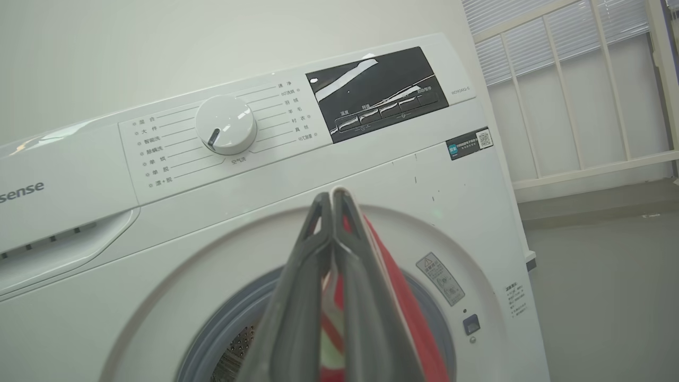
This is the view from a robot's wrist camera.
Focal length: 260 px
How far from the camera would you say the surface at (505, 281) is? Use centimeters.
It's about 33.4 cm away.
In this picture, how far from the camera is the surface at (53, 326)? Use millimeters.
The depth is 221 mm.
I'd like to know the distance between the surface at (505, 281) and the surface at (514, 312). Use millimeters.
My estimate is 47 mm.
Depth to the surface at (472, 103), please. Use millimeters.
Roughly 318 mm from the viewpoint.
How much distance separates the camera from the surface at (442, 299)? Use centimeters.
Depth: 33.5 cm.
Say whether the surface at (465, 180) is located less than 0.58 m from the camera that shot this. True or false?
True.
